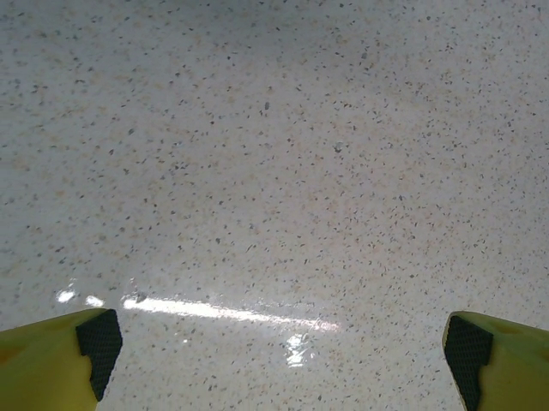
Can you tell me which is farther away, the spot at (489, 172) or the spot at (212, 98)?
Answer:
The spot at (489, 172).
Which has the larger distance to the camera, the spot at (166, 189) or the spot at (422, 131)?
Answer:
The spot at (422, 131).
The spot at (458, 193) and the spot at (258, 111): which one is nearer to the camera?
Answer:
The spot at (258, 111).
